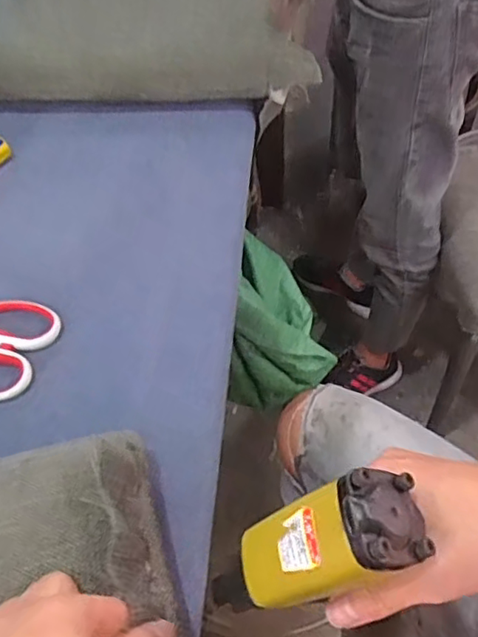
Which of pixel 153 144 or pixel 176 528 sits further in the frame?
pixel 153 144

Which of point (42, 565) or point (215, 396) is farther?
point (215, 396)

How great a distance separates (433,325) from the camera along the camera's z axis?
1.359 meters

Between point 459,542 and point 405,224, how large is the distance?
719 mm

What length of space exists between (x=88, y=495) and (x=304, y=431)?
0.805 feet

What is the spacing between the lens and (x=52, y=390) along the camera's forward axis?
49.1cm

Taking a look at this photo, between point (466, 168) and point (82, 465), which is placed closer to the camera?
point (82, 465)

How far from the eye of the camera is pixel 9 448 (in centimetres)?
46.2

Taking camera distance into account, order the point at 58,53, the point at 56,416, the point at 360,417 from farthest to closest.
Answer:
the point at 58,53 → the point at 360,417 → the point at 56,416

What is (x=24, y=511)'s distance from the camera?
0.366m

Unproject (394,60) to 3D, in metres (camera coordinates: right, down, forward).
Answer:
(0.195, -0.324, 0.728)

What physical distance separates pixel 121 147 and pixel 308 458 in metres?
0.436

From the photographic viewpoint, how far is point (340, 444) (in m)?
0.517

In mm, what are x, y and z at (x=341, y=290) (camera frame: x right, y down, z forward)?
(258, -70, 1463)

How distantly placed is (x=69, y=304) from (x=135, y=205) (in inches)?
6.31

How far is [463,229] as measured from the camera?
1.017 metres

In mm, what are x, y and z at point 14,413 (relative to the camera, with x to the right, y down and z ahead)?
(-178, 76, 478)

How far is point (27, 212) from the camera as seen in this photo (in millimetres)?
644

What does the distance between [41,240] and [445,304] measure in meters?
0.990

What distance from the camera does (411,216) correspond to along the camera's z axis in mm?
911

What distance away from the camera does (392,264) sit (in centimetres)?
101.1

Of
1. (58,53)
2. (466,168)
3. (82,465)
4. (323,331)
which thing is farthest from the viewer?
(323,331)

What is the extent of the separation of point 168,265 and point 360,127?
414 mm
